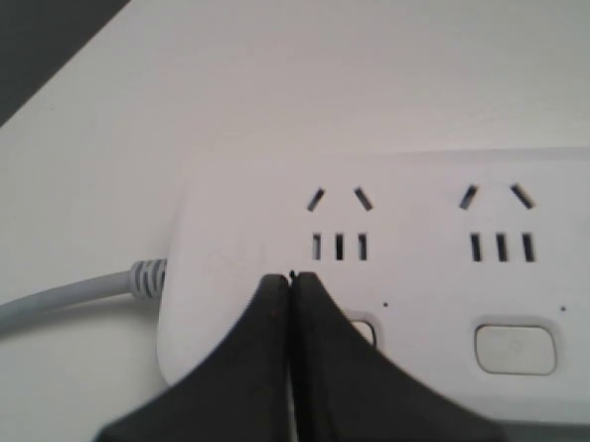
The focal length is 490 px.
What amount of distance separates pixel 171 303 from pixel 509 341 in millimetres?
86

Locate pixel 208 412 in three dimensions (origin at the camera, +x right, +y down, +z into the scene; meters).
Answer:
(-0.011, 0.024, 0.061)

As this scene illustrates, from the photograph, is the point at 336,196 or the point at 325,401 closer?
the point at 325,401

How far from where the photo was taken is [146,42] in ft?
0.718

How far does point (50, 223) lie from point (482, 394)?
16.3 centimetres

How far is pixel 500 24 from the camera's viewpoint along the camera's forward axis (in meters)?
0.192

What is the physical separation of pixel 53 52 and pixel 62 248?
0.340ft

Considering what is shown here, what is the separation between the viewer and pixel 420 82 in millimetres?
188

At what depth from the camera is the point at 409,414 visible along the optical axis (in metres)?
0.061

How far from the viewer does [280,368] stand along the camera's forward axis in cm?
7.7

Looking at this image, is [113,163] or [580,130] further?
[113,163]

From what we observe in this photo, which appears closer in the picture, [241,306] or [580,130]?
[241,306]

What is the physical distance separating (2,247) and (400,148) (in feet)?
0.518

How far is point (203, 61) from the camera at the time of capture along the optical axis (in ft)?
0.686

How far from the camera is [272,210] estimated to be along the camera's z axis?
140 millimetres

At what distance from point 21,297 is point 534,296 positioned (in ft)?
0.552

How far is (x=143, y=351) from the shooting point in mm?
168

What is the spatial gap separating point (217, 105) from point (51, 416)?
12.7 cm

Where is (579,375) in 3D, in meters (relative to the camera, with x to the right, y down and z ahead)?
(0.064, 0.035, 0.114)

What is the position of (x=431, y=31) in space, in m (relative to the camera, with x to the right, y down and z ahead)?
(0.055, -0.076, 0.196)

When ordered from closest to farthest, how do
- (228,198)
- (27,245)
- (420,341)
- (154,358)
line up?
(420,341) < (228,198) < (154,358) < (27,245)

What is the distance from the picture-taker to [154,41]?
0.218m

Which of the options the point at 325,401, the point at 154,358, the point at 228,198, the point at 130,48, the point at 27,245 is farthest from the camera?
the point at 130,48
